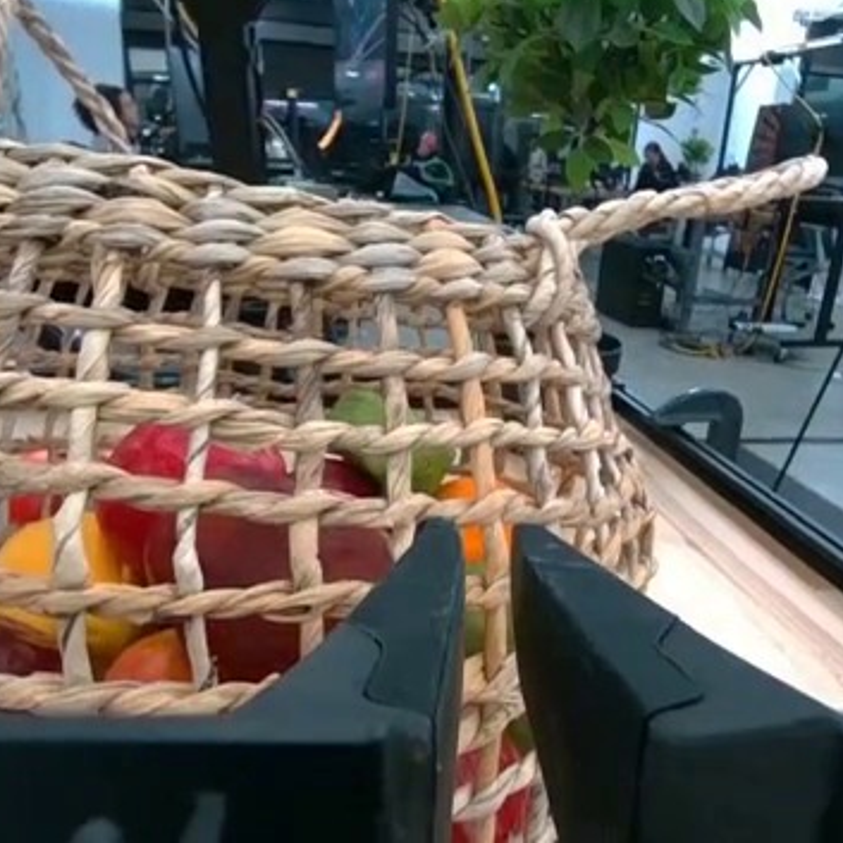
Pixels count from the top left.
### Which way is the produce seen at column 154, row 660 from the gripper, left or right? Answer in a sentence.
The produce seen at column 154, row 660 lies to the gripper's left.

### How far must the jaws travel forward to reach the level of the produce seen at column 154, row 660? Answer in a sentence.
Projected onto the approach axis, the distance from the fingertips to the produce seen at column 154, row 660 comes to 4.8 cm.

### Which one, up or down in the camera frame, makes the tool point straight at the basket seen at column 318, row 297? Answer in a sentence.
As shown by the wrist cam, the gripper reaches the basket in aim by moving up.

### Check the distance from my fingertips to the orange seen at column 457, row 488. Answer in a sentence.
The separation between the fingertips and the orange seen at column 457, row 488 measures 10.0 cm.

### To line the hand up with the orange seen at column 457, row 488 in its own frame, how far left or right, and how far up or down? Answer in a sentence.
To line the gripper up with the orange seen at column 457, row 488 in its own frame, it should move 0.1 cm left and 3.6 cm down.

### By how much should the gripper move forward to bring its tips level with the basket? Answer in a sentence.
The approach-axis offset between the TCP and the basket is 10.4 cm.

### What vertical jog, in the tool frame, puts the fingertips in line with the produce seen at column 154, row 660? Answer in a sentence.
The vertical component of the produce seen at column 154, row 660's offset from the gripper axis, in the wrist image, is 5.7 cm down.

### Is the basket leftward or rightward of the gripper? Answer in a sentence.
Horizontally, the basket is offset from the gripper to the left.

